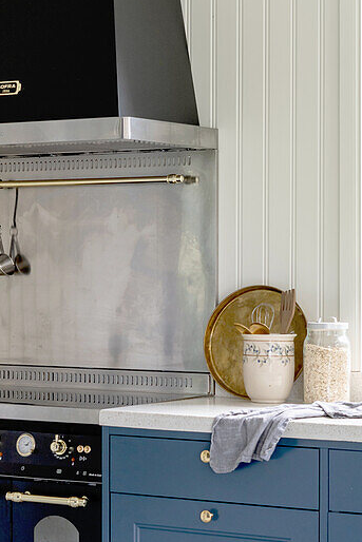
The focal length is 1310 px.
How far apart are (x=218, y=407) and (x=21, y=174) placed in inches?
45.9

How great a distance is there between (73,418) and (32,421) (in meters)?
0.13

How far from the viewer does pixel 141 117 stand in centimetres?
353

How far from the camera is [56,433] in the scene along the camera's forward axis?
3.40 meters

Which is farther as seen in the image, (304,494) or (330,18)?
(330,18)

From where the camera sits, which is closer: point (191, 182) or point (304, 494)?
point (304, 494)

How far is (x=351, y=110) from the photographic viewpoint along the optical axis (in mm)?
3610

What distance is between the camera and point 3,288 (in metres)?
4.17

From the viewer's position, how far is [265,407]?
3.40 metres

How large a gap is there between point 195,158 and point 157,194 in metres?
0.16

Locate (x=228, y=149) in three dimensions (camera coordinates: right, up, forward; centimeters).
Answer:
(14, 35, 380)

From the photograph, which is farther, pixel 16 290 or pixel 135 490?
pixel 16 290

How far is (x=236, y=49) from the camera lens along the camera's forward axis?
3798 millimetres

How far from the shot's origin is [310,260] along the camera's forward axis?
12.0 ft

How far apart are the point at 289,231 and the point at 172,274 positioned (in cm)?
39

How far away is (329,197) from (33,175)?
1007 mm

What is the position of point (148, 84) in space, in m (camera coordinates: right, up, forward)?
(-0.09, 0.51, 3.58)

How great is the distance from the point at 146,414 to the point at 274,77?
1.09m

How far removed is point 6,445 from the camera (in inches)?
137

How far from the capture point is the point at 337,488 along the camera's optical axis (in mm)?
3017

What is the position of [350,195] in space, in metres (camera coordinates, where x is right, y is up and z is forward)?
(0.46, 0.21, 3.60)
